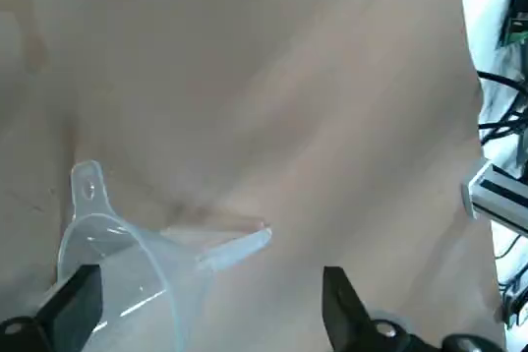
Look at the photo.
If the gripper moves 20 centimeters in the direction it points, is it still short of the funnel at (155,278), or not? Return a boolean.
false
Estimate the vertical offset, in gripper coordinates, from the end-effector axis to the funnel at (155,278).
3.6 centimeters down
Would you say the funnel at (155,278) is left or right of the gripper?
left
